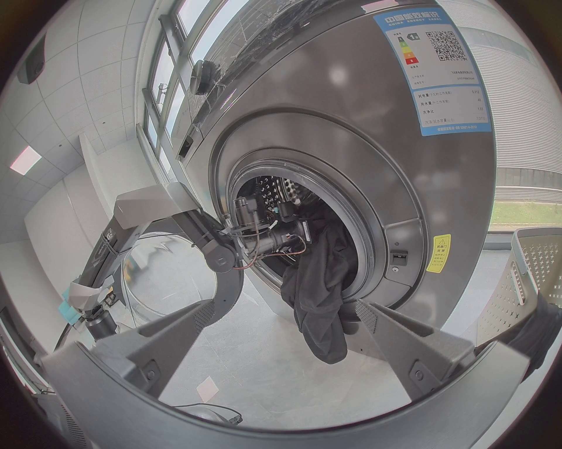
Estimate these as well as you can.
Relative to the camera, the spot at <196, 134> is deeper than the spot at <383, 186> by 12.4 centimetres.
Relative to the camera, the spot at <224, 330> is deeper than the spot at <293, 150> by 49.2 centimetres.
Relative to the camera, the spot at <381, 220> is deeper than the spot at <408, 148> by 6.0 centimetres.
